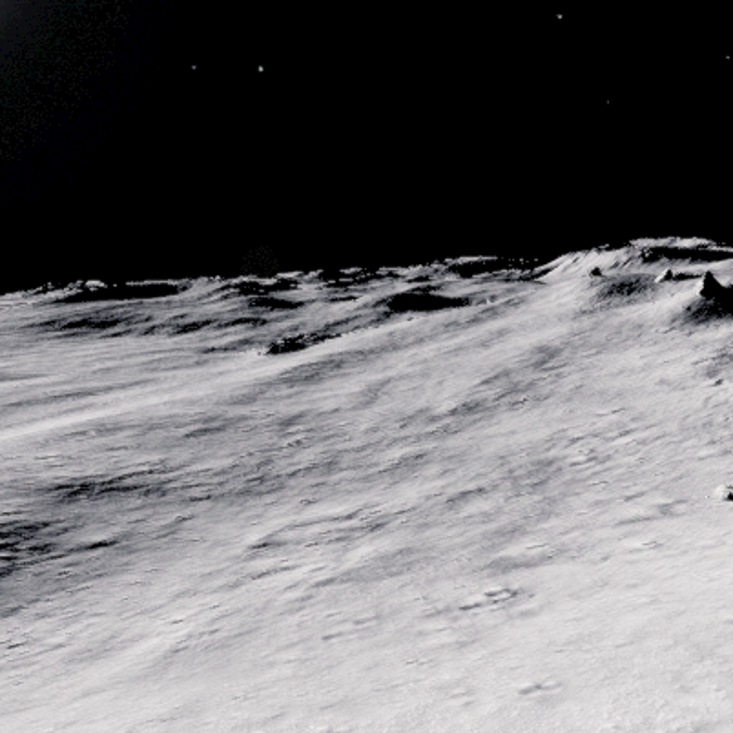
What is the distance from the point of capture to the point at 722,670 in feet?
37.4

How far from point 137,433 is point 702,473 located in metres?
43.1

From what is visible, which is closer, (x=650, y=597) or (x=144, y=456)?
(x=650, y=597)

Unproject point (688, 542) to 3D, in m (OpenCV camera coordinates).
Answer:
(11.06, 6.10, 19.73)

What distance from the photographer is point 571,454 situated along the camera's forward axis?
3394 cm

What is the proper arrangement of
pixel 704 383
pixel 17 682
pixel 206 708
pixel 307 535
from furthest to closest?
pixel 704 383, pixel 307 535, pixel 17 682, pixel 206 708

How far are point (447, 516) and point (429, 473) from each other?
23.8 ft

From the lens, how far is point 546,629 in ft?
48.5

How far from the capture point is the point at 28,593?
23.9m

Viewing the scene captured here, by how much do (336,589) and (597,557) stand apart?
9123 mm

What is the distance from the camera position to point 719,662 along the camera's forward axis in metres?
11.7

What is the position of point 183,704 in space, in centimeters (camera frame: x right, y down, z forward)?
(-441, 822, 1422)

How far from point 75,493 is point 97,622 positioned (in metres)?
16.7

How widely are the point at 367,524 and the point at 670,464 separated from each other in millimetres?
15544

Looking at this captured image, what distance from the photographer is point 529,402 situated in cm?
4667

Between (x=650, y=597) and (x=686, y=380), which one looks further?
(x=686, y=380)

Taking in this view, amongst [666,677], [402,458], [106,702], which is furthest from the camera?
[402,458]

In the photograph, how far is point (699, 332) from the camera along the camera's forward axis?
61178 mm

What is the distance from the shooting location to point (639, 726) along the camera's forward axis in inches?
394

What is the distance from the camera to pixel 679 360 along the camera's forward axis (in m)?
50.9

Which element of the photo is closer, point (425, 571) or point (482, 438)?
point (425, 571)

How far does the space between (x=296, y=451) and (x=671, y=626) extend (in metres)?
31.5

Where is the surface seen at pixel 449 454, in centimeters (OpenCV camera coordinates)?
(549, 591, 3809)
